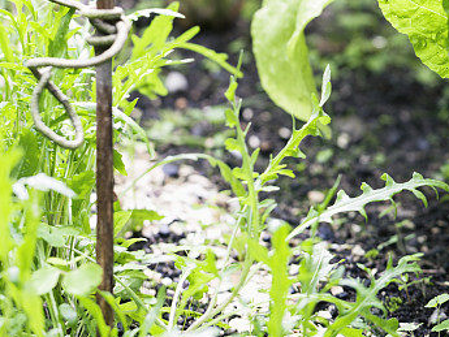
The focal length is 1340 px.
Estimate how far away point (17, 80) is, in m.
0.76
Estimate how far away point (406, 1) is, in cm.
76.2
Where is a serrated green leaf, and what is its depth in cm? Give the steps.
Location: (370, 199)
Endpoints: (289, 233), (441, 181)
Size in pixels = √((441 − 289)² + (233 − 181)²) = 161 px
Physical size ≈ 8.7 cm
Distance = focal length × physical size / size in pixels = 1340 × 8.7 / 161 = 72.4 cm
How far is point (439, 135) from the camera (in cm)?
104.1
